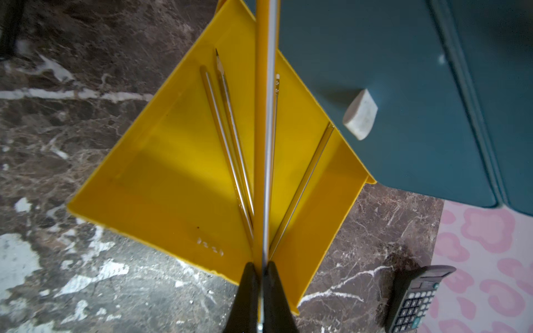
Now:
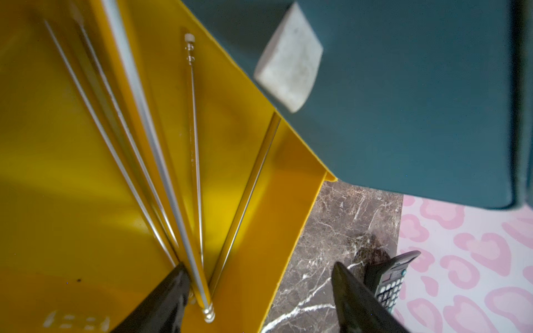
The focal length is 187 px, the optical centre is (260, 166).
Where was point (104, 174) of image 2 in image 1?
[219, 163]
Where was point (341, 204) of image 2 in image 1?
[375, 209]
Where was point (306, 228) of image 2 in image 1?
[344, 223]
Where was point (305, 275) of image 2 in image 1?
[338, 264]
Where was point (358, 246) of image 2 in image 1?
[389, 251]
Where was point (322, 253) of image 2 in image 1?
[355, 249]
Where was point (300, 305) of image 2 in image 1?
[332, 289]
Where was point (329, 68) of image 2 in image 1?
[380, 117]
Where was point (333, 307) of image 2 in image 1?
[361, 300]
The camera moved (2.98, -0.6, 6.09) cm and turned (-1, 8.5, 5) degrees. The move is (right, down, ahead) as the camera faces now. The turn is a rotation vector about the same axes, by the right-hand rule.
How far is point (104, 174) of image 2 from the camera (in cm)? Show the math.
Match in image 1: (219, 163)
Lens distortion: small
With the camera's turn undone = (219, 163) rotated by (1, -8.5, -5) degrees = (188, 165)
Parallax in x = 188 - 104 = 84 px
Pixels from centre = 188 - 260 = -72 px
Depth = (focal length * move right - pixels from centre * move ahead) / parallax = (187 * 2.98 - (-72) * 6.09) / 84 = (557.26 - (-438.48)) / 84 = 995.74 / 84 = 11.9 cm
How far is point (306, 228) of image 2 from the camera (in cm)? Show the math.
Match in image 1: (344, 223)
Lens distortion: small
With the camera's turn undone = (344, 223) rotated by (1, -8.5, -5) degrees = (316, 211)
Parallax in y = 211 - 228 = -17 px
Pixels from centre = 211 - 166 = 45 px
Depth = (focal length * move down - pixels from centre * move ahead) / parallax = (187 * (-0.6) - 45 * 6.09) / (-17) = (-112.2 - 274.05) / (-17) = -386.25 / (-17) = 22.7 cm
